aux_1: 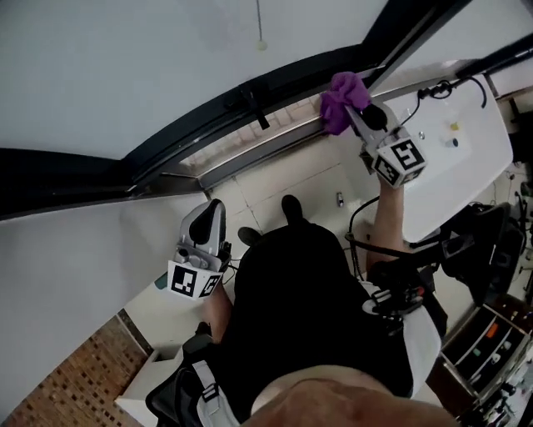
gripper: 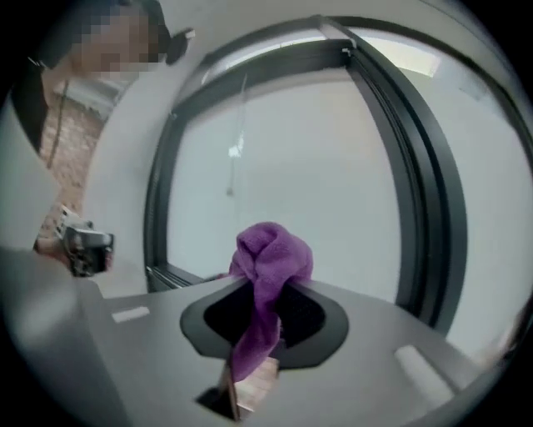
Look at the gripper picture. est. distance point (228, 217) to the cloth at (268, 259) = 32 centimeters
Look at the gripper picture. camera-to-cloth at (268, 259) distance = 7 centimeters
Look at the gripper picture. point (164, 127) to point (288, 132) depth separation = 15 centimeters
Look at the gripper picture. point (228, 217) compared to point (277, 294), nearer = Point (277, 294)
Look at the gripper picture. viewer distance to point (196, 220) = 42 centimeters
